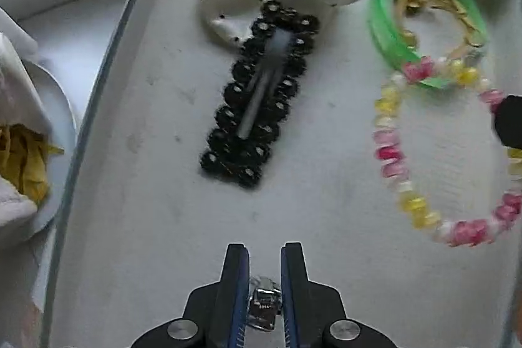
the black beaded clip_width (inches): 1.1
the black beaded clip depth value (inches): 6.3
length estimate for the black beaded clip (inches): 3.2
